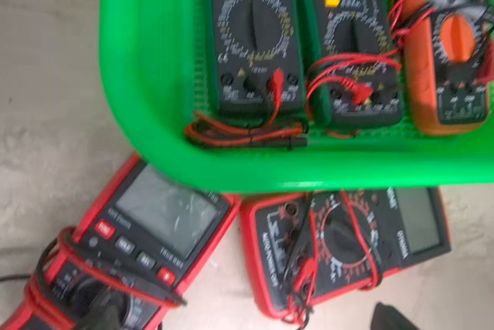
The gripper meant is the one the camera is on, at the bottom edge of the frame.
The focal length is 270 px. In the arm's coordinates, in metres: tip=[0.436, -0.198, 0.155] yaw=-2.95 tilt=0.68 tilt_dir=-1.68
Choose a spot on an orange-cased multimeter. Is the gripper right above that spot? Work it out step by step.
Orange-cased multimeter: pixel (445, 58)
Going straight down, the gripper lands at: (209, 262)
Error right in the image ≈ 0.201 m
Error up in the image ≈ 0.163 m
Image right, in the arm's axes = (cos(yaw), sin(yaw)) = (cos(-2.95), sin(-2.95)) = (-0.982, -0.190)
Image up, in the arm's axes = (-sin(yaw), cos(yaw)) = (0.190, -0.982)
Move = error right * image right + error up * image up = 0.201 * (-0.982, -0.190) + 0.163 * (0.190, -0.982) = (-0.166, -0.198) m
Goal = tip + move = (0.436, -0.198) + (-0.166, -0.198) = (0.270, -0.396) m
Length of the move = sqrt((-0.166)^2 + (-0.198)^2) = 0.258 m
Lined up (within 0.02 m)? 0.258 >= 0.02, so no
